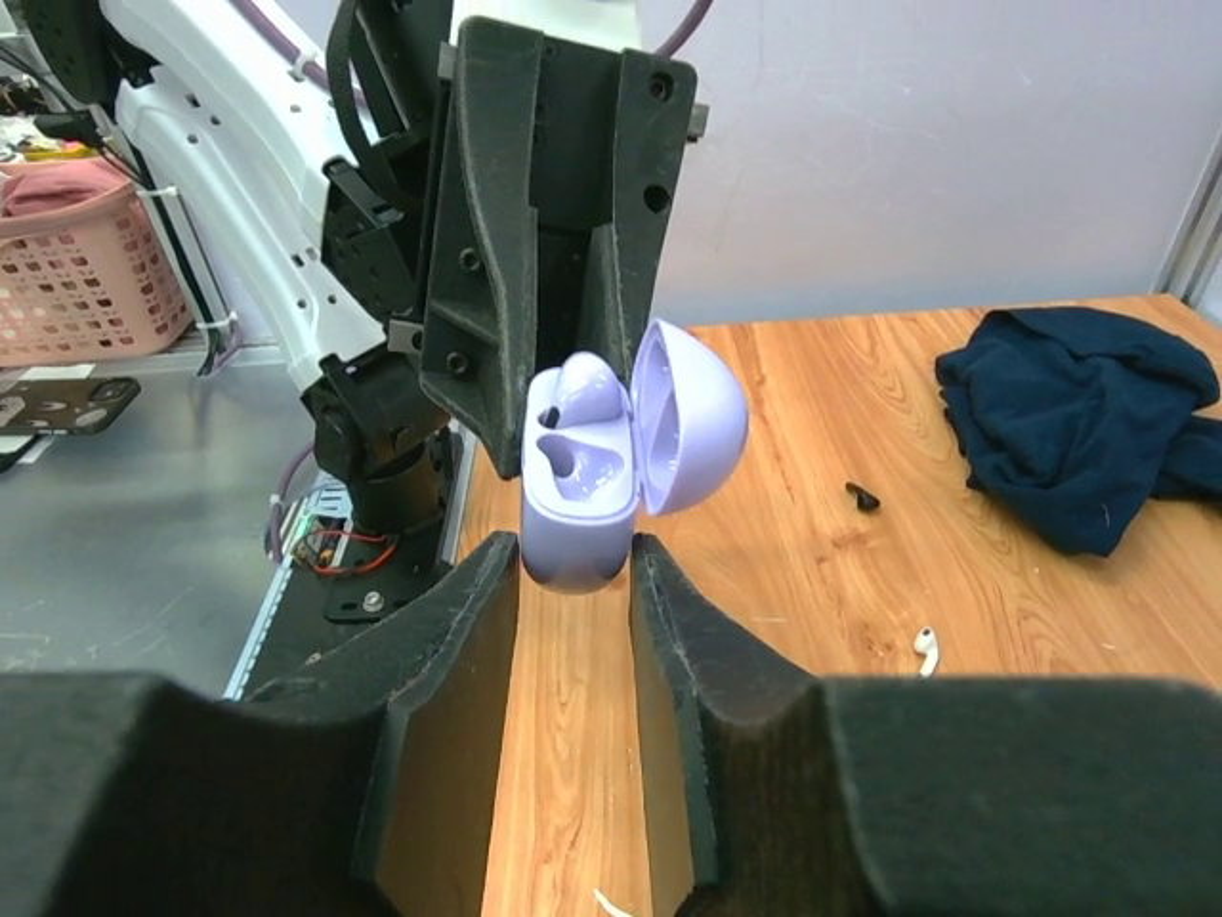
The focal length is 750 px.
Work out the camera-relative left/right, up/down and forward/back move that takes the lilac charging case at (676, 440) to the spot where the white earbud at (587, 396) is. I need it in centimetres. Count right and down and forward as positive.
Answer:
(-1.5, -0.8, 1.8)
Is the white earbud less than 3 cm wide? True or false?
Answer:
true
